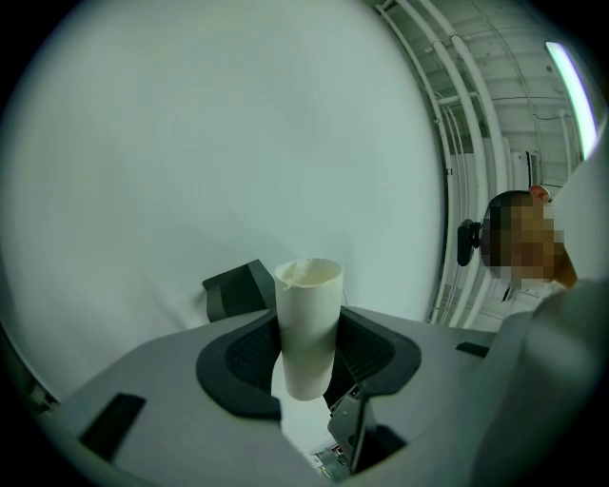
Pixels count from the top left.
The estimated depth of the spot at pixel [436, 269] from the camera is 1.014 metres.
The z-distance from the camera to the spot at pixel [331, 174] is 0.279 metres.
The image puts the spot at pixel [323, 243] at a depth of 0.296 metres.
The straight-line distance between the spot at pixel [331, 174] and the spot at pixel [306, 254] is 0.173 metres.
The image puts the spot at pixel [306, 254] at a depth of 0.279 metres.
Looking at the spot at pixel [279, 214] and the spot at pixel [217, 240], what sits nearer the lens is the spot at pixel [217, 240].
